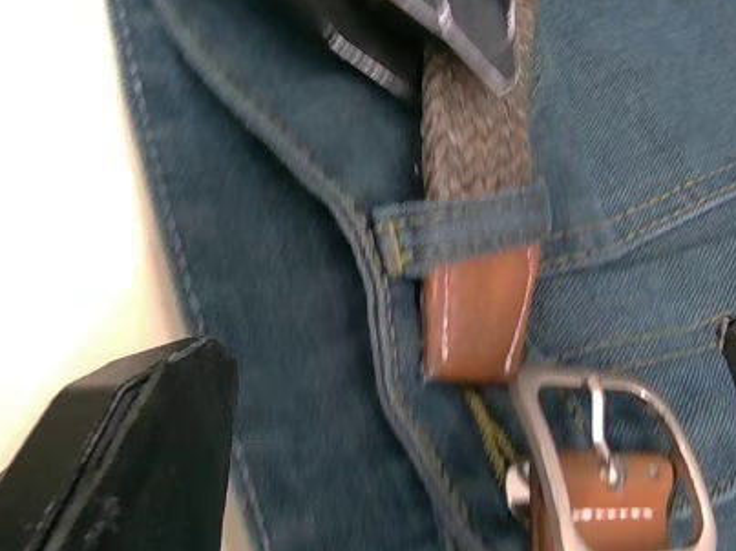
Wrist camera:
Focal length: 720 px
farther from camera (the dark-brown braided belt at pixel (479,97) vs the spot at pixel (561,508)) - the dark-brown braided belt at pixel (479,97)
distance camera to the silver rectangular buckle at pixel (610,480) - 12.4 centimetres
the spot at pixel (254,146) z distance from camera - 16.2 centimetres
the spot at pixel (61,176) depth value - 16.6 centimetres
